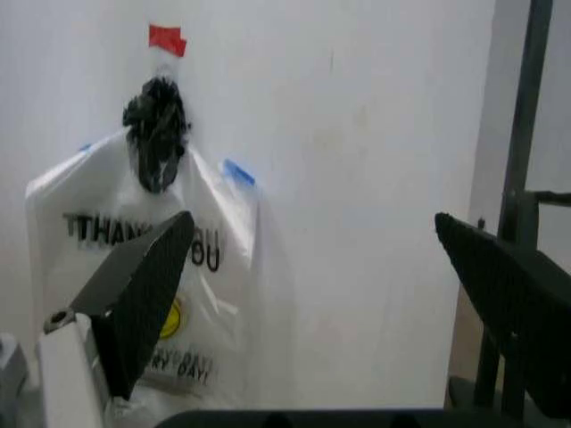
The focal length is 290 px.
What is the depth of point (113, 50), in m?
0.451
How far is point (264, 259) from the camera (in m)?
0.477
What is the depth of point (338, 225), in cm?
47.5
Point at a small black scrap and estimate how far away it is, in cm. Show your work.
Location: (155, 116)
Opposite edges: (128, 141), (190, 128)
Size in pixels = sqrt((190 - 128)^2 + (141 - 128)^2) = 63 px
Actual size ≈ 9.2 cm
Depth = focal length * actual size / size in pixels = 290 * 9.2 / 63 = 42.3 cm
